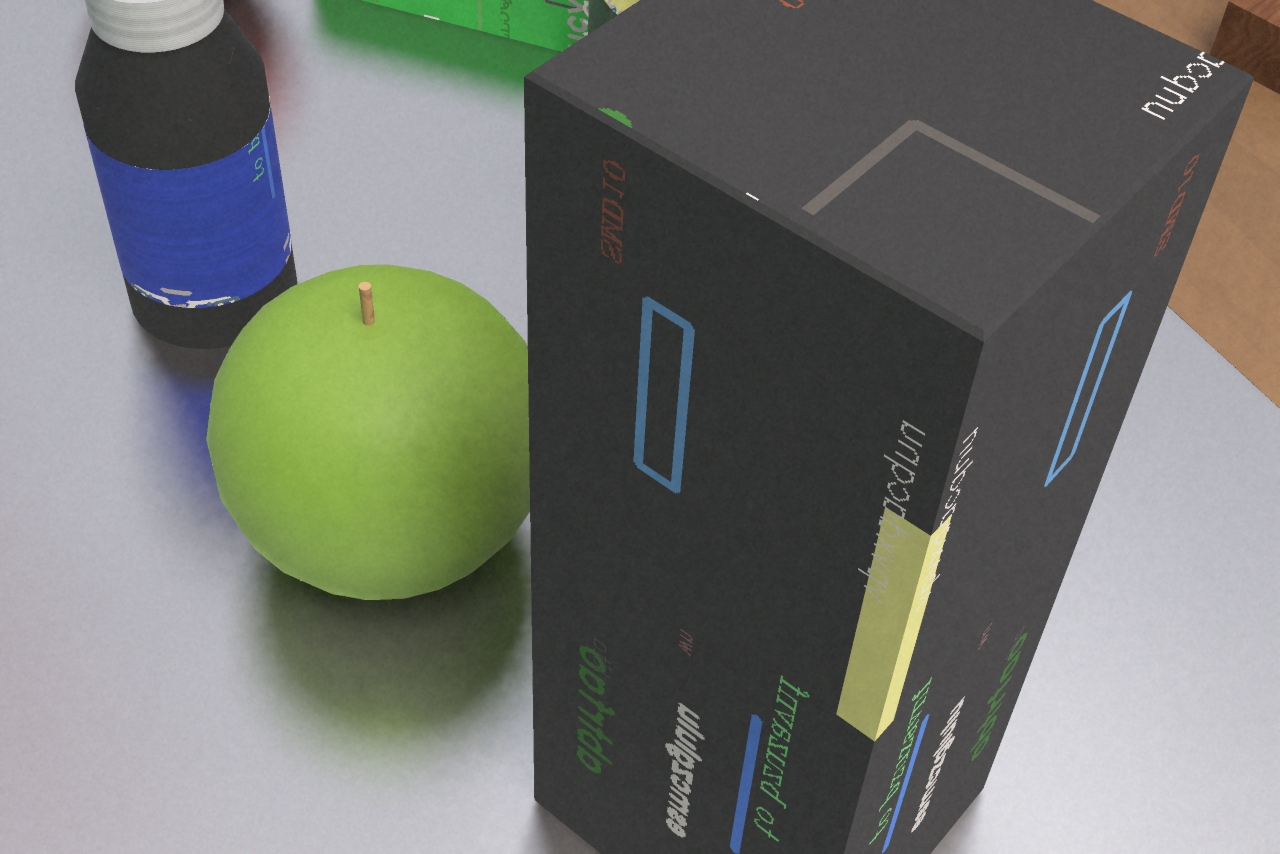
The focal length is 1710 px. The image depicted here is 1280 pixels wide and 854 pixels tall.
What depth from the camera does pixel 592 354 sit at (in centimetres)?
24.5

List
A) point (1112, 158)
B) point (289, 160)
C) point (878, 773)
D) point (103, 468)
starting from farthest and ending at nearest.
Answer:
point (289, 160) > point (103, 468) > point (878, 773) > point (1112, 158)

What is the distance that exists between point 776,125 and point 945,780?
15.6 cm

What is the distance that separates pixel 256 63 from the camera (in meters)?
0.40

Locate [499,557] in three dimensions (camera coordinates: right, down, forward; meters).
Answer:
(-0.033, 0.031, 0.401)

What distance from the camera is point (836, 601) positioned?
240 mm

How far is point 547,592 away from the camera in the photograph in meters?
0.30

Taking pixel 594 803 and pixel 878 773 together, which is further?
pixel 594 803

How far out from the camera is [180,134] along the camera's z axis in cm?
39.0

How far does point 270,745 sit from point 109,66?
0.16 m

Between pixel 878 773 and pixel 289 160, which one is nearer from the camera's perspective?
pixel 878 773

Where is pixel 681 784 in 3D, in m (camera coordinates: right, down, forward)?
(0.007, 0.064, 0.307)

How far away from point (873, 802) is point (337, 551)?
130 millimetres

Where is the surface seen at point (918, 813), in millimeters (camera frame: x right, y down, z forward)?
(52, 72, 317)

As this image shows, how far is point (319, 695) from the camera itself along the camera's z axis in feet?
1.23

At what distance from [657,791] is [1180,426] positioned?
19.4cm

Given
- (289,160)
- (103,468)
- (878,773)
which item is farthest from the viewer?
(289,160)

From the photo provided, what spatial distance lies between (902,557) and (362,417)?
152 millimetres

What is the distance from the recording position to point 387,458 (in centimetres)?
34.4

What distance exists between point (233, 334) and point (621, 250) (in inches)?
9.35

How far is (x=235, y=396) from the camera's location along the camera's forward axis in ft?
1.17

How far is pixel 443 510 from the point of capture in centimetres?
35.1

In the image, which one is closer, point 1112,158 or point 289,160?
point 1112,158
